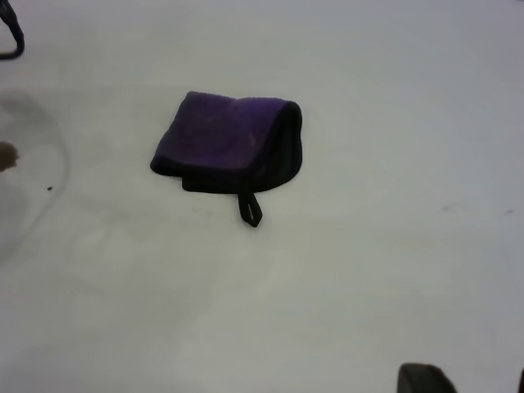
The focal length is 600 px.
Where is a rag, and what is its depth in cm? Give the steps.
Pixel: (228, 144)
Edge pixels: (177, 111), (293, 175)
Span in pixels = sqrt((293 - 177)^2 + (175 - 111)^2) = 132 px
True span ≈ 13.6 cm
Distance = focal length * true span / span in pixels = 600 * 13.6 / 132 = 61.8 cm
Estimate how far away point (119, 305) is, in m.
0.506
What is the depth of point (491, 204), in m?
0.554
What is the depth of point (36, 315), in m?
0.502
